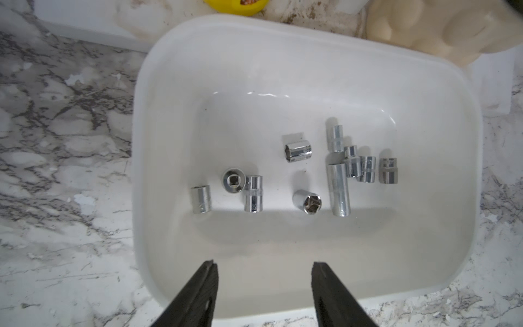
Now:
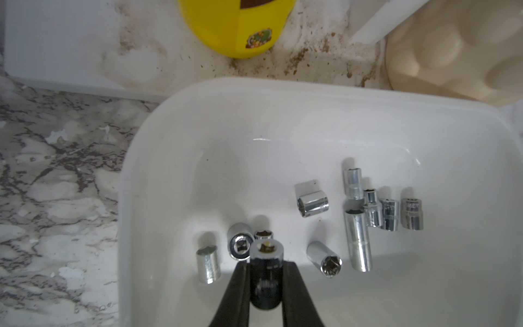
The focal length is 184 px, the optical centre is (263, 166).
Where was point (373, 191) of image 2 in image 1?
[353, 146]
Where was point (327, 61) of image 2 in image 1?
[313, 26]
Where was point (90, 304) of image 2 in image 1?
[100, 228]
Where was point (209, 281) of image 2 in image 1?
[205, 213]
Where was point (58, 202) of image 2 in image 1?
[75, 137]
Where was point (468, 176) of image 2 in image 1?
[434, 131]
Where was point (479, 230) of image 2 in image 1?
[442, 178]
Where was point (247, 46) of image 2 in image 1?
[241, 2]
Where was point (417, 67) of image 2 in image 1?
[390, 30]
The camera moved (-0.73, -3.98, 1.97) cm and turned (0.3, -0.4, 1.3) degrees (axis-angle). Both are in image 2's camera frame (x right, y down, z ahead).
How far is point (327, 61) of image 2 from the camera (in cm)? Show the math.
Same point in image 1: (313, 26)
Lens distortion: small, but non-square pixels can throw off triangulation
Depth by eye: about 14.7 cm
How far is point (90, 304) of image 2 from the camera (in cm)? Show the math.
Same point in image 1: (100, 228)
Lens distortion: small, but non-square pixels can throw off triangulation
Depth by eye: about 12.8 cm
